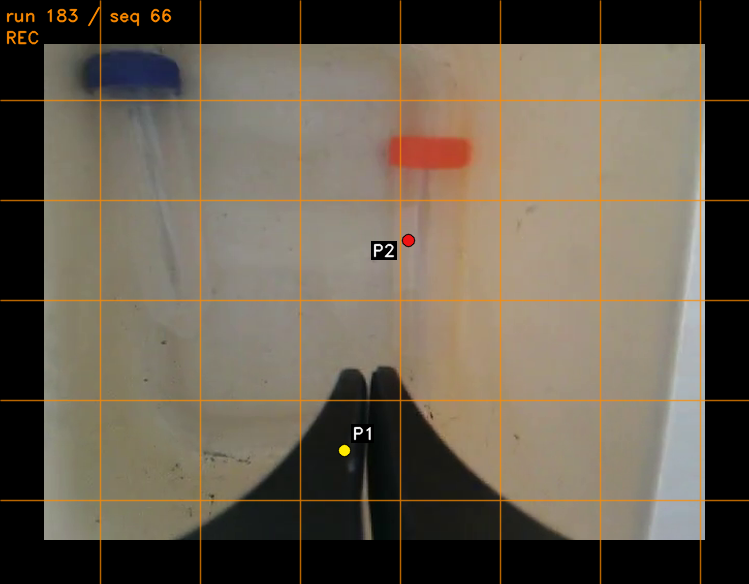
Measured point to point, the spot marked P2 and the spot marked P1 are 0.174 m apart.
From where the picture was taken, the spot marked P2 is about 0.249 m away.
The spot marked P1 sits 0.082 m from the camera.
